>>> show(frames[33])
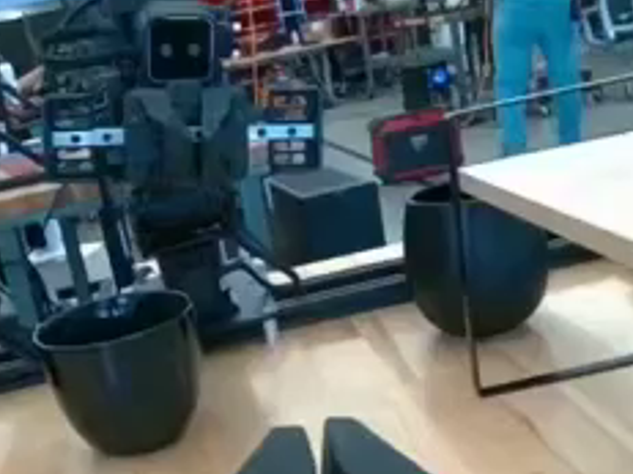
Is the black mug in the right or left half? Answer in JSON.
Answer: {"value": "left"}
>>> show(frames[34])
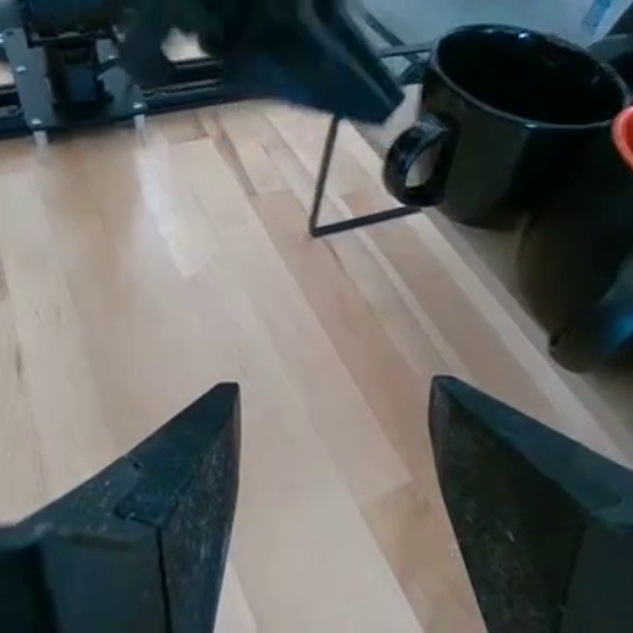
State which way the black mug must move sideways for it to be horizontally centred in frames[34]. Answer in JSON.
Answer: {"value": "left"}
